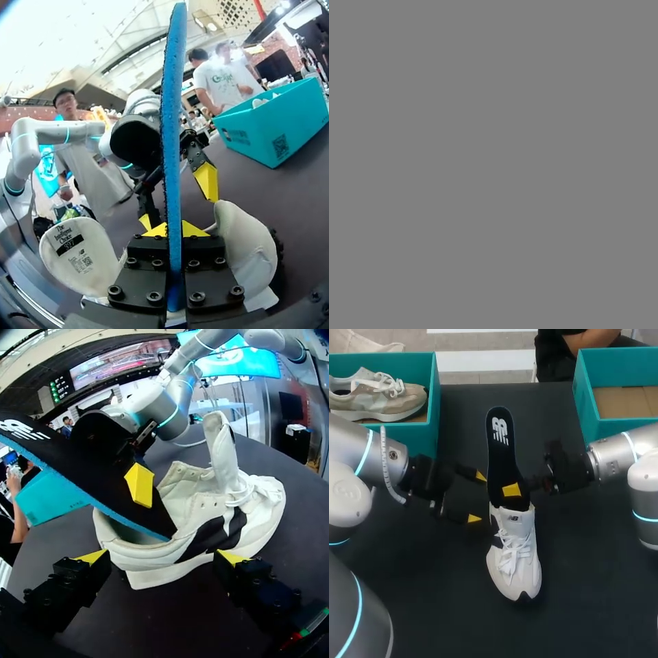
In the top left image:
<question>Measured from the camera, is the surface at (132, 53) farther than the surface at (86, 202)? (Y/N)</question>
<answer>Y</answer>
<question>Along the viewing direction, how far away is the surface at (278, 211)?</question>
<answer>approx. 16.1cm</answer>
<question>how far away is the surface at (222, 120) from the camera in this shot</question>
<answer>approx. 44.3cm</answer>
